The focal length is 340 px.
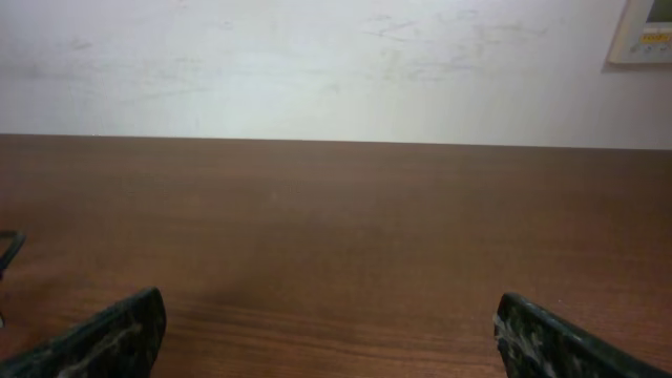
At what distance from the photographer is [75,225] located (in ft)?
1.39

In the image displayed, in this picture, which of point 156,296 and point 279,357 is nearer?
point 156,296

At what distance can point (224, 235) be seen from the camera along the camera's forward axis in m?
0.40

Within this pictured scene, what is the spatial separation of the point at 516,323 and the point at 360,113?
0.54 meters

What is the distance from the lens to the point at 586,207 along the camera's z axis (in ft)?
1.41

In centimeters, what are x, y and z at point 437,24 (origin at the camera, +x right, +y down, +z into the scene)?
(15.7, -24.6, 51.2)

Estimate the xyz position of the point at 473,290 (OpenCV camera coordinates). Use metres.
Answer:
(0.131, 0.097, 0.318)

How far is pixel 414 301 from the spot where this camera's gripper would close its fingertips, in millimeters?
235

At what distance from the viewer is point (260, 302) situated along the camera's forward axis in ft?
1.02

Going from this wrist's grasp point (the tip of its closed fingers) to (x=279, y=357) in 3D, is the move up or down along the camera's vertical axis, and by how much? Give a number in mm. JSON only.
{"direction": "down", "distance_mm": 98}

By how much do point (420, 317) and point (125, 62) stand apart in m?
0.64

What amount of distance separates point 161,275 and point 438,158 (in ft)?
1.41

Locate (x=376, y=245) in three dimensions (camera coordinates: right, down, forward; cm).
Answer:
(4.8, 6.4, 37.7)

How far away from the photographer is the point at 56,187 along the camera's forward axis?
0.51 meters

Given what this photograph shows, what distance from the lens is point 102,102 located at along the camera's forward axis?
64.7 centimetres

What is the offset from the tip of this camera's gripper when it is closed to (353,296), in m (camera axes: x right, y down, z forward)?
(0.019, 0.066, 0.221)

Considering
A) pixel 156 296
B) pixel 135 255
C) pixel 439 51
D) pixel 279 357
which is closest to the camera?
pixel 156 296

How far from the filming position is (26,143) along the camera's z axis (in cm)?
66.4

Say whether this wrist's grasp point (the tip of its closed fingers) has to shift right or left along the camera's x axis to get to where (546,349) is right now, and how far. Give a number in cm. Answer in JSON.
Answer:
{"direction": "right", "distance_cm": 4.7}

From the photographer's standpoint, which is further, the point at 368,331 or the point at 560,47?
the point at 560,47

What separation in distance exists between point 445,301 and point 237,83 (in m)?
0.49

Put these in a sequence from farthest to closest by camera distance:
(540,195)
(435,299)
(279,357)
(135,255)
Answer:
1. (540,195)
2. (135,255)
3. (435,299)
4. (279,357)

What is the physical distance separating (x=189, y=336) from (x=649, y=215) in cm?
52.8

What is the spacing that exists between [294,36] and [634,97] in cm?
54.4

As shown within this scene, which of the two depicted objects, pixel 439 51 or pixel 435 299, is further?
pixel 439 51

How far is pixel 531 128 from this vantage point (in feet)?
1.88

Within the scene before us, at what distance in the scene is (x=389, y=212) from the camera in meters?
0.43
